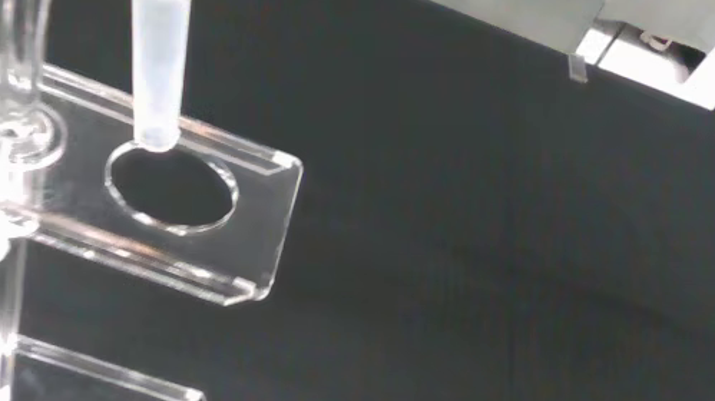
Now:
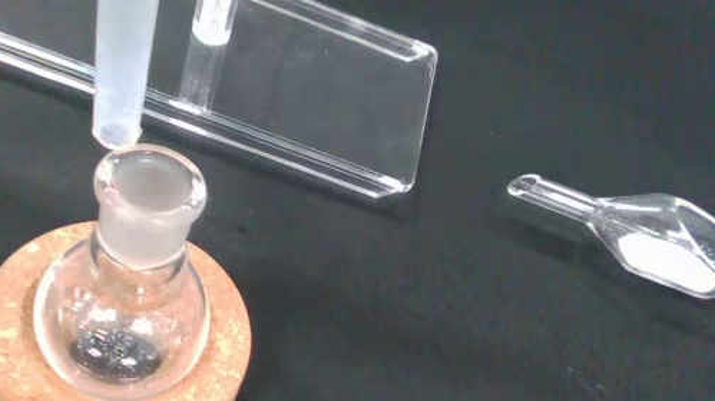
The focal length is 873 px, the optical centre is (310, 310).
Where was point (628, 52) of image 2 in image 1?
[391, 367]
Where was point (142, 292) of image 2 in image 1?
out of view
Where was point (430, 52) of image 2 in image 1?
[200, 398]
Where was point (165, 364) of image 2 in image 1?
out of view
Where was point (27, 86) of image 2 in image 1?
out of view
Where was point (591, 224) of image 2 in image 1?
out of view
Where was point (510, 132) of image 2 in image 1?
out of view
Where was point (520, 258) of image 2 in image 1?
out of view
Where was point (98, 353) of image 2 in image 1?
out of view
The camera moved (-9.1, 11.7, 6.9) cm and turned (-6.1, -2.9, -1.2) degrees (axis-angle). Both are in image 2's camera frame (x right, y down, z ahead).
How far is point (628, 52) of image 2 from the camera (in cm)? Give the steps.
In image 1: (391, 367)
Lens distortion: small
With the camera's turn undone = (391, 367) rotated by (6.1, 2.9, 1.2) degrees = (435, 276)
Shift in y = 276 - 52 = 224 px
Pixels from centre = 276 - 310 = -34 px
Depth = (focal length * move down - pixels from centre * move ahead) / shift = (873 * 11.7 - (-34) * 6.9) / 224 = (10214.1 - (-234.6)) / 224 = 10448.7 / 224 = 46.6 cm
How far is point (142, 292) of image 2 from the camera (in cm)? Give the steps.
In image 1: out of view, so can't triangulate
Depth by eye ≈ 23.7 cm
